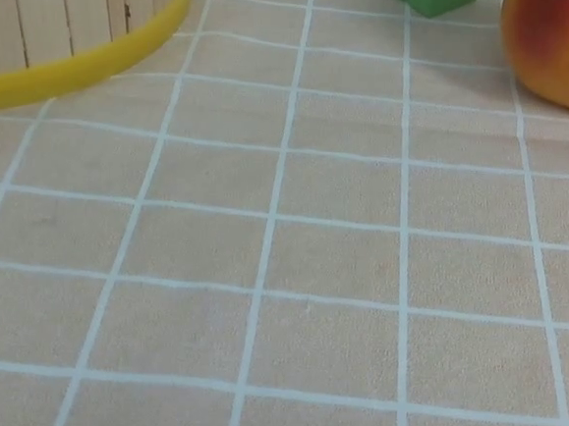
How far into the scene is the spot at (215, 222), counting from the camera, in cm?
about 32.1 cm
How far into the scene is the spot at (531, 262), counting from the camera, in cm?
about 31.2 cm
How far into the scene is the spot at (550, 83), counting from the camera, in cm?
about 37.3 cm
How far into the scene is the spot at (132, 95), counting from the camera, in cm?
about 37.8 cm
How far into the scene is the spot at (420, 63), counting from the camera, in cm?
about 41.1 cm
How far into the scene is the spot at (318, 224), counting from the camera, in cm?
about 32.3 cm
